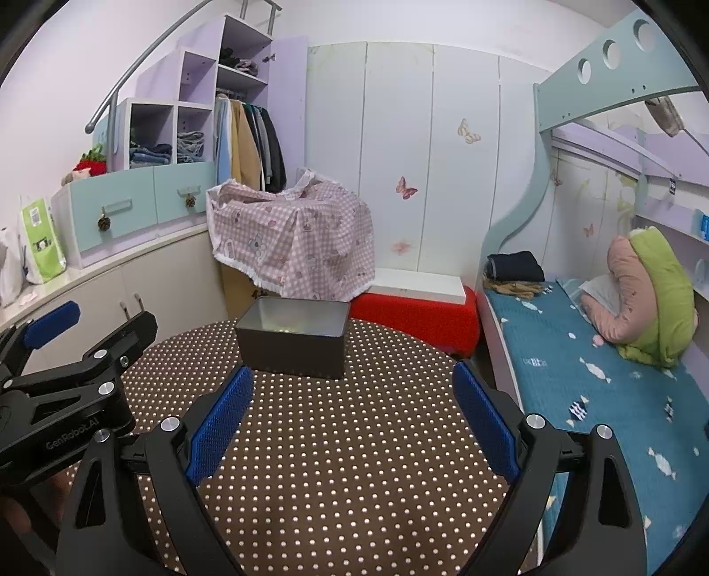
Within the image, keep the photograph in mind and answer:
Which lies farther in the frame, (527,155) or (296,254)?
(527,155)

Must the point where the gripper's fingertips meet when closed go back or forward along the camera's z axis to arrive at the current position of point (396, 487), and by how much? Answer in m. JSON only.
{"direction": "forward", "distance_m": 0.074}

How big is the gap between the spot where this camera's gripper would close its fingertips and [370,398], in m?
0.206

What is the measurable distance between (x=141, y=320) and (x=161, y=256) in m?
0.941

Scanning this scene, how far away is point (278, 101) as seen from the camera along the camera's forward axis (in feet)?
4.434

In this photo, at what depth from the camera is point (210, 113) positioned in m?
0.992

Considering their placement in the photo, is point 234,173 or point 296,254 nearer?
point 296,254

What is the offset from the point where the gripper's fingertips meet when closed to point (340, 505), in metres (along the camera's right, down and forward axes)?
(-0.009, 0.146, 0.057)

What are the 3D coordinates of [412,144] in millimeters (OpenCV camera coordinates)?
(362, -859, 1366)

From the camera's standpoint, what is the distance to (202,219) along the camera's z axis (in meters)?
1.119

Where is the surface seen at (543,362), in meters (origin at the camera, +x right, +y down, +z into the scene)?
(0.688, 0.237, 0.770)

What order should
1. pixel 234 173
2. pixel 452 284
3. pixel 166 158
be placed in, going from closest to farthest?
pixel 166 158, pixel 234 173, pixel 452 284

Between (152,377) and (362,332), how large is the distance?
1.127ft

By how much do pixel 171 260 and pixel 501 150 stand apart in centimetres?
172.3

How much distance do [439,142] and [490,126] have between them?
0.331 m

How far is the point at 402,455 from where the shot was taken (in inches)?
9.38

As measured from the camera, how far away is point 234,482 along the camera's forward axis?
19.7cm

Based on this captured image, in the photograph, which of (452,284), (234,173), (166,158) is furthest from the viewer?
(452,284)

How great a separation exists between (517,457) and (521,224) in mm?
1657

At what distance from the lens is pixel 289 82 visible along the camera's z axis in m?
1.292

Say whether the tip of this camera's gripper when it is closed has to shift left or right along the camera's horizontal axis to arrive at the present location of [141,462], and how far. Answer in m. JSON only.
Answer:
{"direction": "left", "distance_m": 0.067}

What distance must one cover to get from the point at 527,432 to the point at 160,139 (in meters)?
1.379

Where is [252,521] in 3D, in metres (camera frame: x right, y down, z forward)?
(-0.083, 0.193, 0.163)

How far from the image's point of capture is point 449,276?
158.9cm

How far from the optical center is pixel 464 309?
130.9cm

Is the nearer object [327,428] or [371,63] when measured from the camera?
[327,428]

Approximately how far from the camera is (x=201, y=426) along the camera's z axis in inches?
2.82
